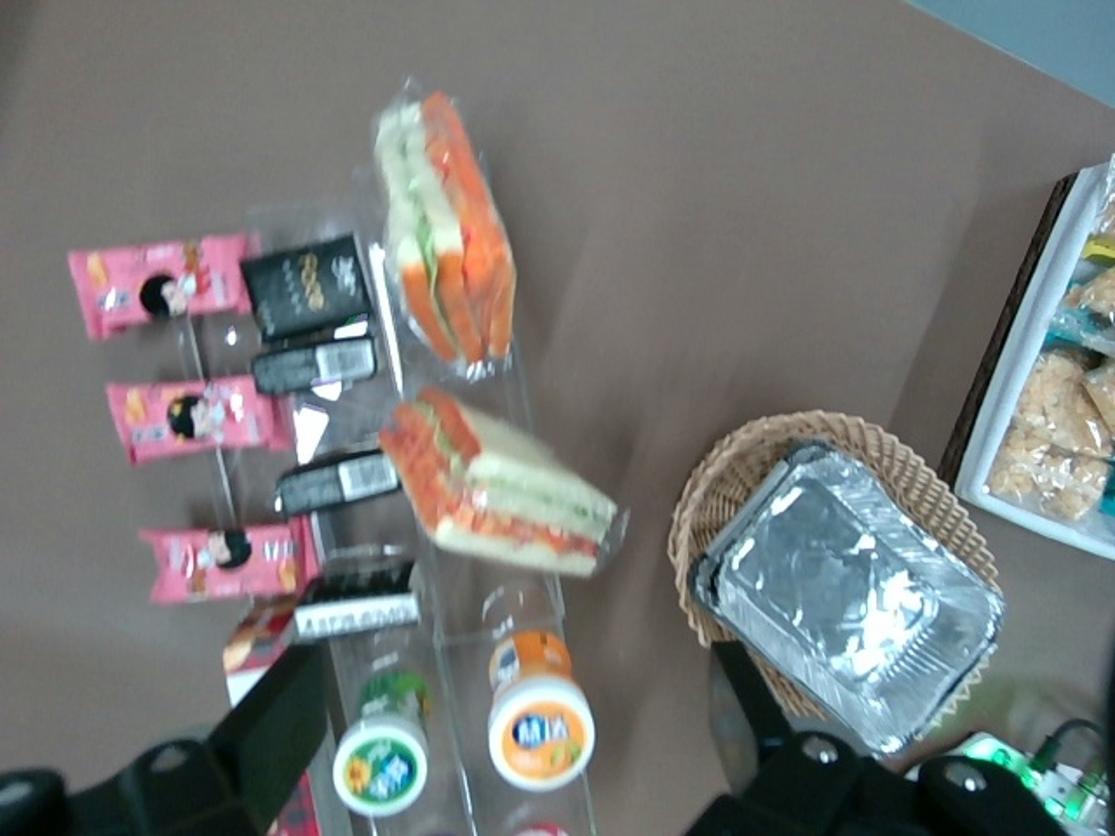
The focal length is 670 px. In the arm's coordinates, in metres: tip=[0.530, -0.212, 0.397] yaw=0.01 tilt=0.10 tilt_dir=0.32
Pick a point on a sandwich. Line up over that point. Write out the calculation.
Sandwich: at (497, 490)
Spot straight below the gripper: (513, 497)
Gap right in the image ~ -0.007 m
Gap up in the image ~ 0.005 m
Image right, in the arm's axes = (cos(yaw), sin(yaw)) = (cos(0.01), sin(0.01)) = (1.000, 0.010)
Image up, in the arm's axes = (-sin(yaw), cos(yaw)) = (-0.010, 1.000)
Move = gap right * image right + gap up * image up = -0.007 * (1.000, 0.010) + 0.005 * (-0.010, 1.000) = (-0.007, 0.005) m
New position = tip + move = (0.530, -0.212) + (-0.007, 0.005) = (0.523, -0.207) m
Distance to move = sqrt((-0.007)**2 + 0.005**2) = 0.009 m
Lined up to begin with (within 0.02 m)? 0.009 < 0.02, so yes
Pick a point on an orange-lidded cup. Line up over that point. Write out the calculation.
Orange-lidded cup: at (542, 734)
Spot straight below the gripper: (513, 497)
Gap right in the image ~ 0.011 m
Gap up in the image ~ -0.125 m
Image right, in the arm's axes = (cos(yaw), sin(yaw)) = (cos(0.01), sin(0.01)) = (1.000, 0.010)
Image up, in the arm's axes = (-sin(yaw), cos(yaw)) = (-0.010, 1.000)
Move = gap right * image right + gap up * image up = 0.011 * (1.000, 0.010) + (-0.125) * (-0.010, 1.000) = (0.012, -0.125) m
New position = tip + move = (0.530, -0.212) + (0.012, -0.125) = (0.542, -0.337) m
Distance to move = sqrt(0.012**2 + (-0.125)**2) = 0.126 m
Lined up to begin with (within 0.02 m)? 0.126 >= 0.02, so no
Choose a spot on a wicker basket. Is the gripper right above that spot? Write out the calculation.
Wicker basket: at (741, 479)
Spot straight below the gripper: (513, 497)
Gap right in the image ~ 0.183 m
Gap up in the image ~ -0.036 m, ignoring height (the point only appears above the landing spot because of the viewpoint)
Image right, in the arm's axes = (cos(yaw), sin(yaw)) = (cos(0.01), sin(0.01)) = (1.000, 0.010)
Image up, in the arm's axes = (-sin(yaw), cos(yaw)) = (-0.010, 1.000)
Move = gap right * image right + gap up * image up = 0.183 * (1.000, 0.010) + (-0.036) * (-0.010, 1.000) = (0.183, -0.034) m
New position = tip + move = (0.530, -0.212) + (0.183, -0.034) = (0.713, -0.246) m
Distance to move = sqrt(0.183**2 + (-0.034)**2) = 0.186 m
Lined up (within 0.02 m)? 0.186 >= 0.02, so no
